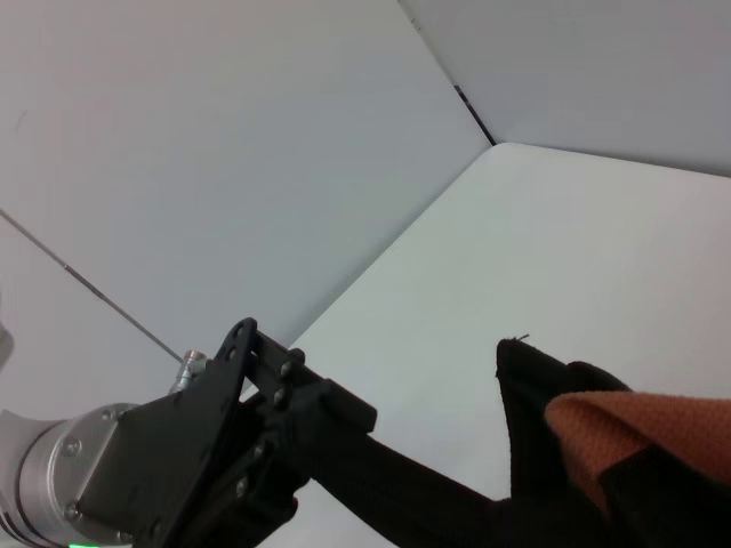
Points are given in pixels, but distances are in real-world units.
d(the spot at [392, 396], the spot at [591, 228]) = 20.9 centimetres
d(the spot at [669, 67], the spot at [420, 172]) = 31.3 centimetres
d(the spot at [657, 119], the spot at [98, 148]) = 45.6 centimetres
